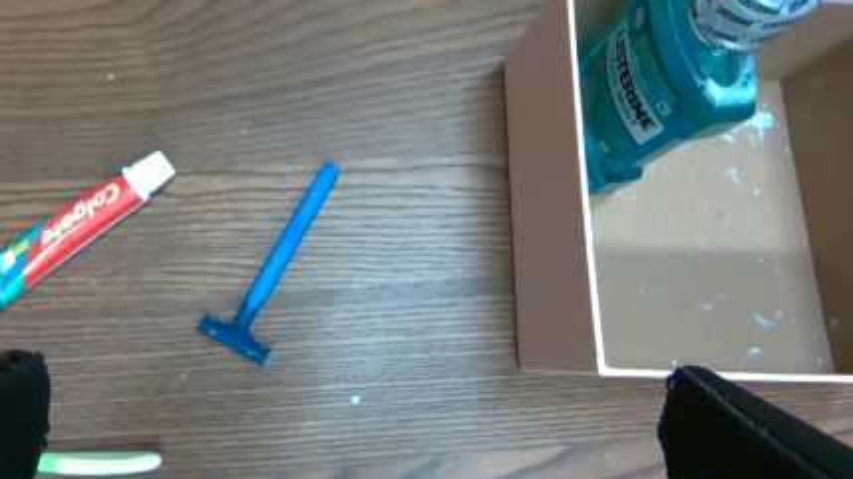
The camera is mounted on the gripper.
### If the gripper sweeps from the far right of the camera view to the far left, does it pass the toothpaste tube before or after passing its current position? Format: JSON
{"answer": "after"}

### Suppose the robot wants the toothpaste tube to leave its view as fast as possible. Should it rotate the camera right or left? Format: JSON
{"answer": "right"}

